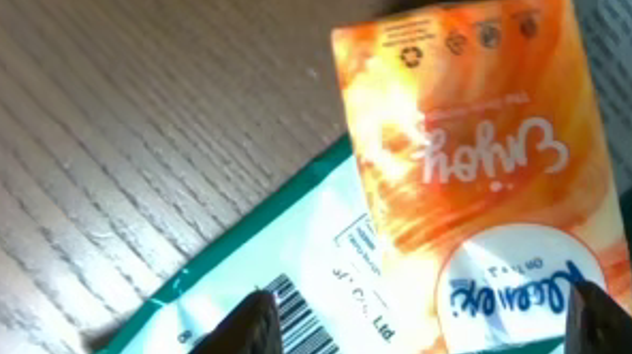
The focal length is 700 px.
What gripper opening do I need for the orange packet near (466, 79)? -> 53 millimetres.
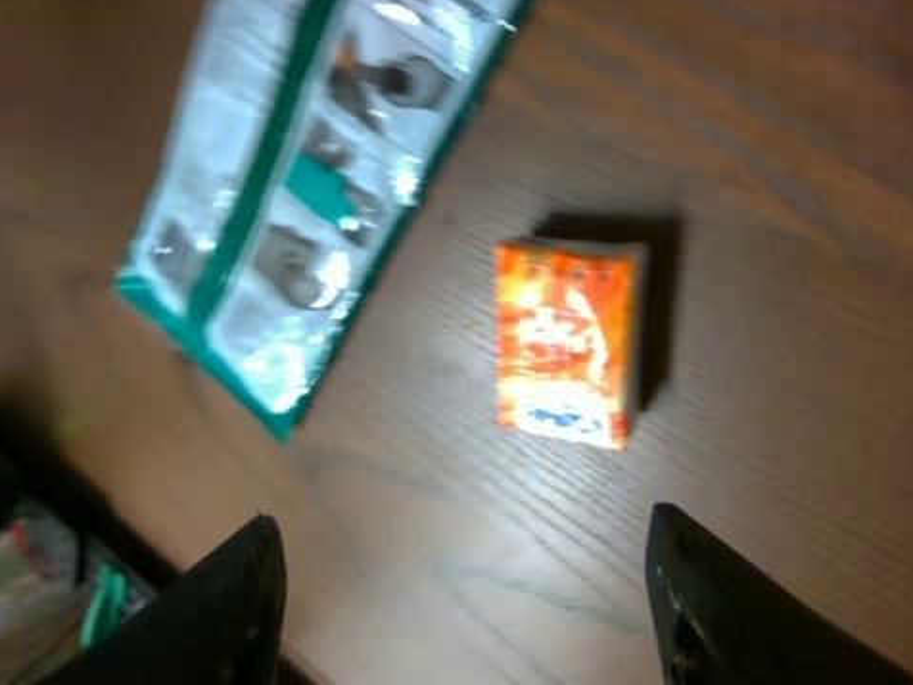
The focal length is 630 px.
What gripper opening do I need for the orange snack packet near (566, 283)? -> 50 millimetres.
